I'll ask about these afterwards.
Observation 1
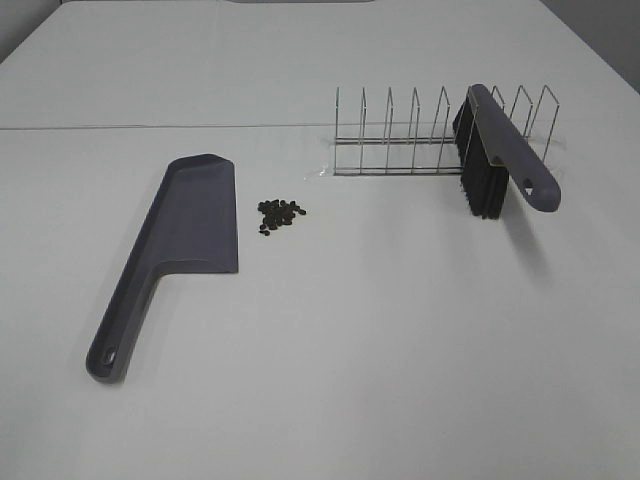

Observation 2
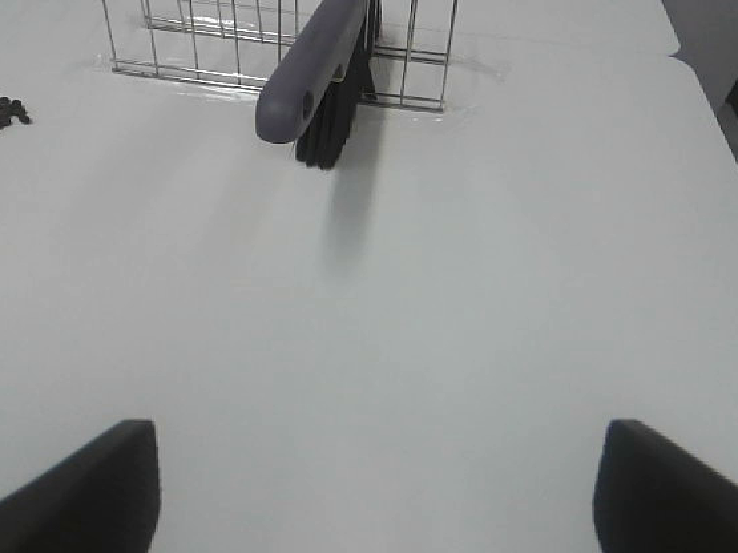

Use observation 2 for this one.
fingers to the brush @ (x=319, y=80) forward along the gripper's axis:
312 mm
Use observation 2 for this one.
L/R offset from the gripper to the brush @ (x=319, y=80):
29 mm to the left
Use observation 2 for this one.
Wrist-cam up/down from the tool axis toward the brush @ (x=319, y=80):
up
